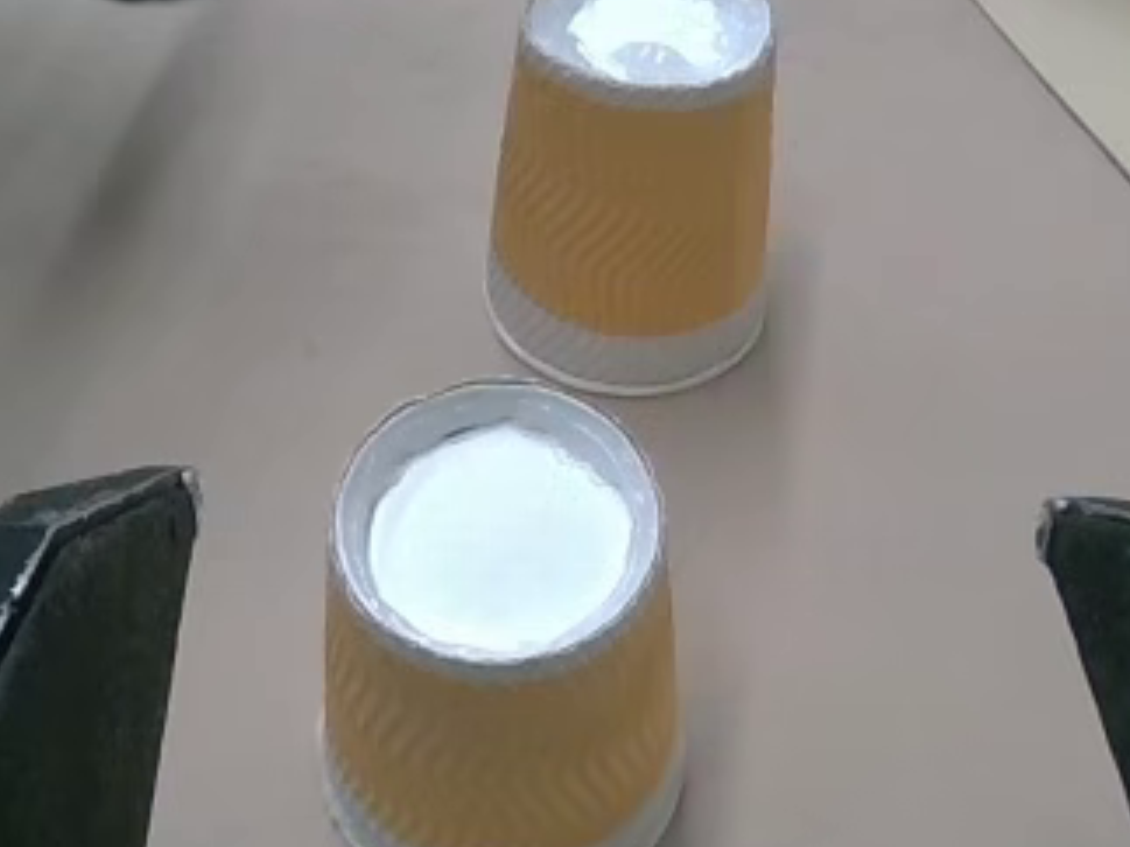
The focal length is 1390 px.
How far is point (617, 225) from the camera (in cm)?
29.8
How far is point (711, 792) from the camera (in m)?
0.275
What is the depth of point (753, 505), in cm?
31.7
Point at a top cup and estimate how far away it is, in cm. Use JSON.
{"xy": [634, 148], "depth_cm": 28.5}
